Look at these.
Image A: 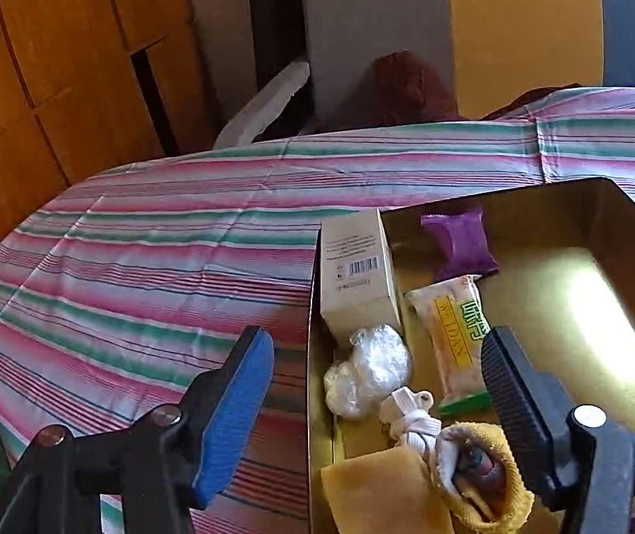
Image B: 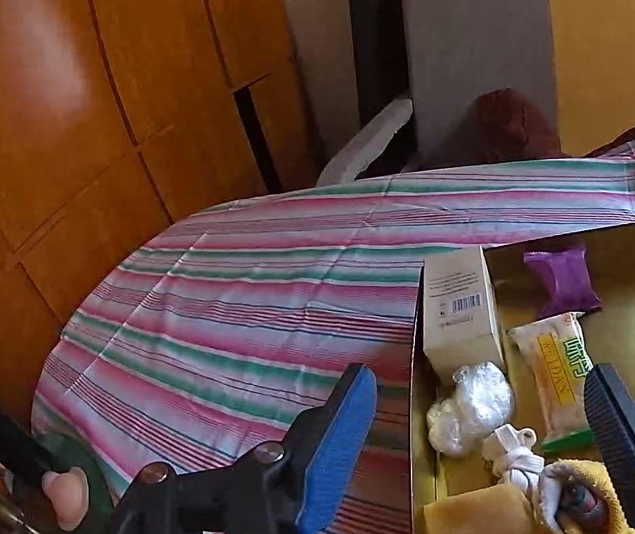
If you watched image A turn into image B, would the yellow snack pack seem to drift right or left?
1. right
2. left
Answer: 1.
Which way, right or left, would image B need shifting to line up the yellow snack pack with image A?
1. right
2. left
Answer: 2.
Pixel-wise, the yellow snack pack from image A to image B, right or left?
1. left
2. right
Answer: 2.
